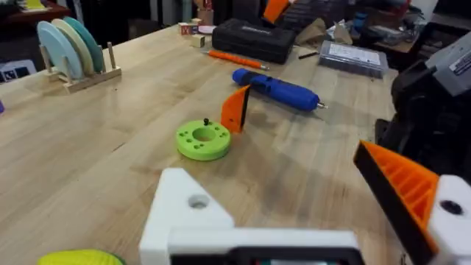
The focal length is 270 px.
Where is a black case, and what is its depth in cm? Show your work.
Location: (263, 43)
Opposite edges: (213, 32), (290, 48)
Apparent size = sqrt((290 - 213)**2 + (48 - 32)**2) = 79 px
Actual size ~ 22.9 cm
Depth = focal length * actual size / apparent size = 270 * 22.9 / 79 = 78.3 cm
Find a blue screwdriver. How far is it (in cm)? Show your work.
Location: (293, 95)
Opposite edges: (233, 75), (327, 107)
Apparent size = sqrt((327 - 233)**2 + (107 - 75)**2) = 99 px
Actual size ~ 22.2 cm
Depth = focal length * actual size / apparent size = 270 * 22.2 / 99 = 60.5 cm
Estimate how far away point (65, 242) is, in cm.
28.5
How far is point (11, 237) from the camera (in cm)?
28.2
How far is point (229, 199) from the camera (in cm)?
35.6
